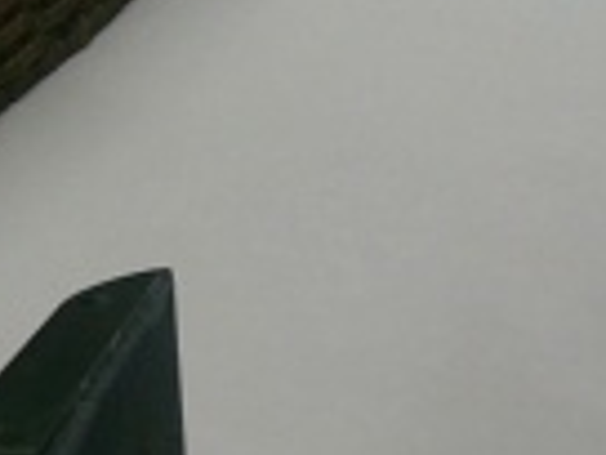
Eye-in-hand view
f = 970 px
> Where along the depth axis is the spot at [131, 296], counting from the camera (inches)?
approx. 4.1 inches
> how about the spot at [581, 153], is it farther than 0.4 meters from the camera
no
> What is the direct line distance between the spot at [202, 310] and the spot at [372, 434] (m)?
approx. 0.073 meters
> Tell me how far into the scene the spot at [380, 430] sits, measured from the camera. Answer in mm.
approx. 233 millimeters
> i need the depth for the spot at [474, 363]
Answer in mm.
approx. 235 millimeters
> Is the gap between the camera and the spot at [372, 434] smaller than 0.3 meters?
yes
